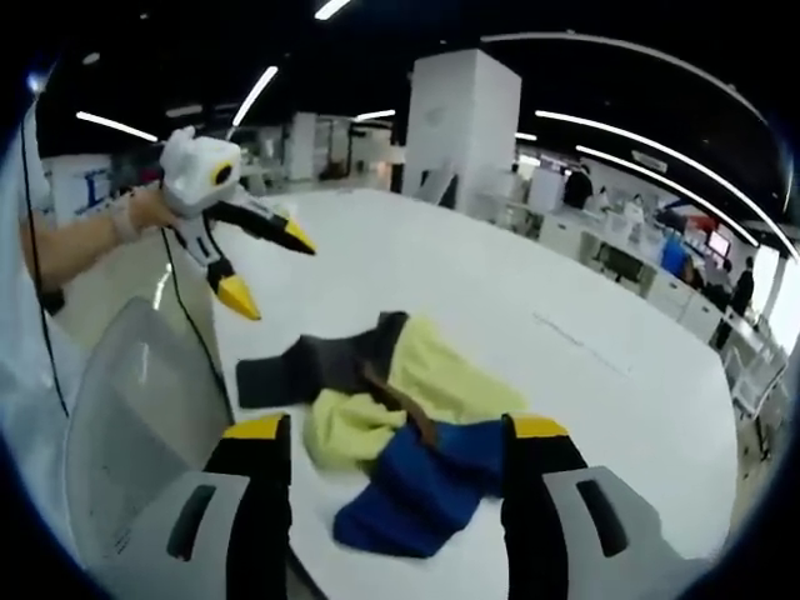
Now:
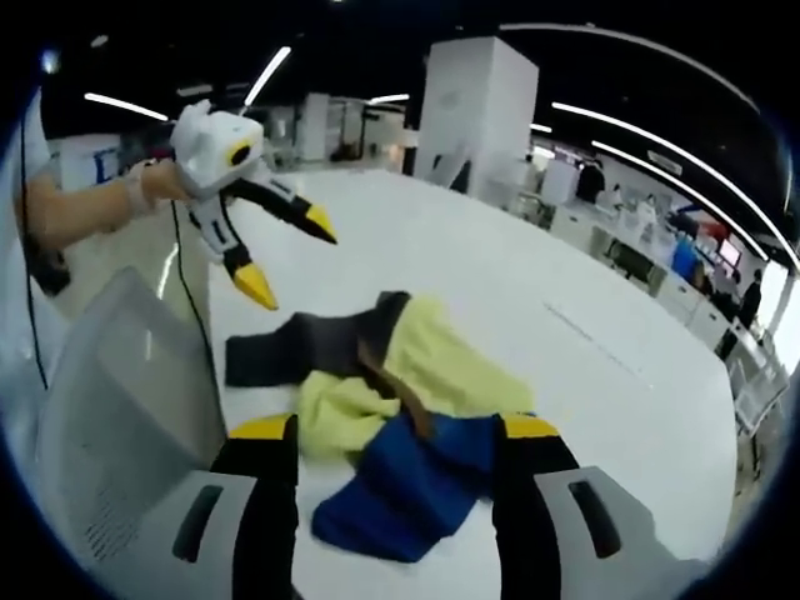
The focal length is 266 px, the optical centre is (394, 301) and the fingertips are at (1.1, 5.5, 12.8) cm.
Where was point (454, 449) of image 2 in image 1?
[461, 453]
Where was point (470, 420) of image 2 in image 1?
[472, 426]
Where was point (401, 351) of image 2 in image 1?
[403, 367]
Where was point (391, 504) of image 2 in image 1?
[405, 507]
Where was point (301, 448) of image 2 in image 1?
[317, 459]
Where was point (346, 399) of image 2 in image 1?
[356, 414]
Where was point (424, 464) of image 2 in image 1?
[433, 468]
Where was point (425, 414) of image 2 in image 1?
[429, 423]
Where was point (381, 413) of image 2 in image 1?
[390, 424]
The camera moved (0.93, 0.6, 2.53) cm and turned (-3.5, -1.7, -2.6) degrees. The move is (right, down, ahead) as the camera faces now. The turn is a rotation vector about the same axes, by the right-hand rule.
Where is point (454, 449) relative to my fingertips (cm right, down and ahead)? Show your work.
Same point in image 1: (461, 453)
Lens distortion: too large to triangulate
Depth ≈ 20.4 cm
Right of the camera ≈ 5.2 cm
Down from the camera ≈ 13.1 cm
Offset = (right, down, depth) - fingertips = (5.2, 13.1, 20.4) - (1.1, 5.5, 12.8) = (4.1, 7.6, 7.6) cm
Between the fingers? no
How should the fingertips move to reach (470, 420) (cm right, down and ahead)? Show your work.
Same point in image 1: (472, 426)
Lens distortion: too large to triangulate
Depth ≈ 23.0 cm
Right of the camera ≈ 7.3 cm
Down from the camera ≈ 11.5 cm
Offset = (right, down, depth) - fingertips = (7.3, 11.5, 23.0) - (1.1, 5.5, 12.8) = (6.2, 6.0, 10.2) cm
Between the fingers? no
